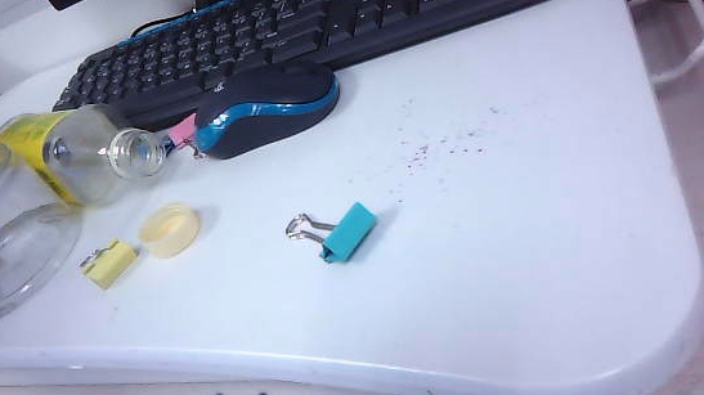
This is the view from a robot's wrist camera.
What would you say the width of the blue mouse is? Use a full sentence. The span of the blue mouse from edge to edge is 4.8 cm.
Please tell me how long the blue mouse is. Tell me briefly. At its longest, the blue mouse measures roughly 9.1 cm.
So how far away from us is the blue mouse in this picture? Answer in a sentence. The distance from the camera to the blue mouse comes out to 34.2 cm.
Give the 3D distance separating the teal clip at pixel <339, 246> and the blue mouse at pixel <264, 104>. Use a full sentence. The distance of the teal clip at pixel <339, 246> from the blue mouse at pixel <264, 104> is about 12.7 cm.
